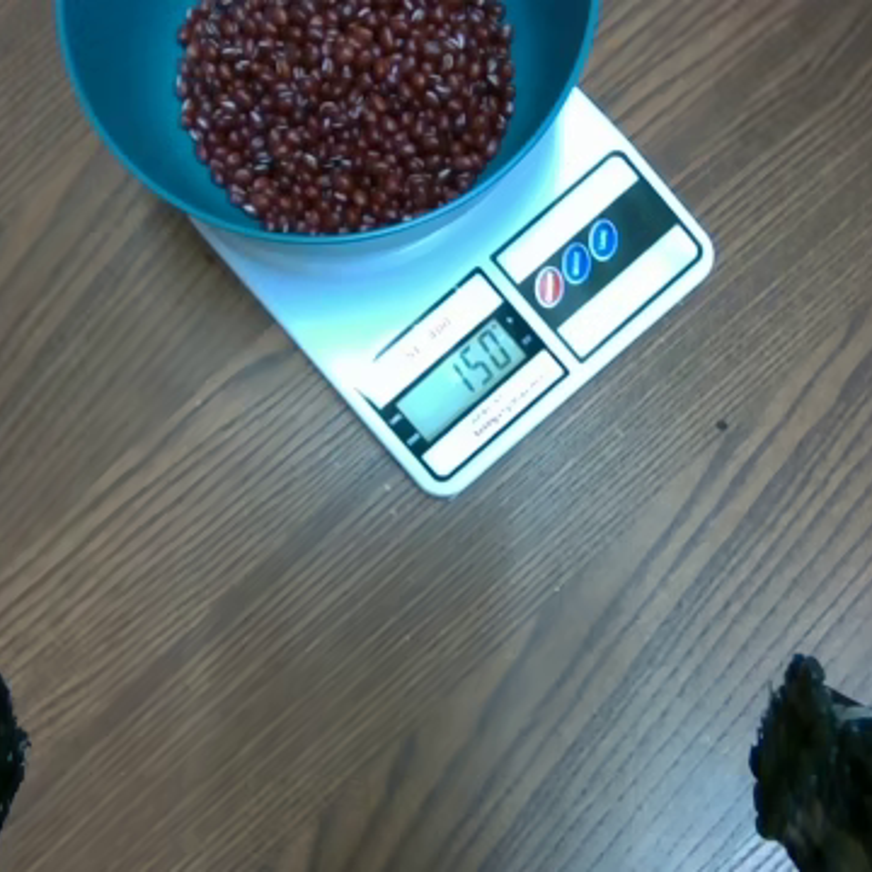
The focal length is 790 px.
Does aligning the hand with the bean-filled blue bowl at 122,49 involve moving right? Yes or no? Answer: no
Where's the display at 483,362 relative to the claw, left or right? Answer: right
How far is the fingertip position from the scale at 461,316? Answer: 9.2 in
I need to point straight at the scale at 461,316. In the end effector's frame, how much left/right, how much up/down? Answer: right by 0.9 in, then down by 0.9 in
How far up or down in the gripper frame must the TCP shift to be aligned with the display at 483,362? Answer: down by 1.5 in
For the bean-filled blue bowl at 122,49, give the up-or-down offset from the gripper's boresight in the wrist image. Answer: up by 2.9 in
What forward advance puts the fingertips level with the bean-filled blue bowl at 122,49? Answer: 9.0 in
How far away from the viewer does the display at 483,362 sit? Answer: 12.4 in
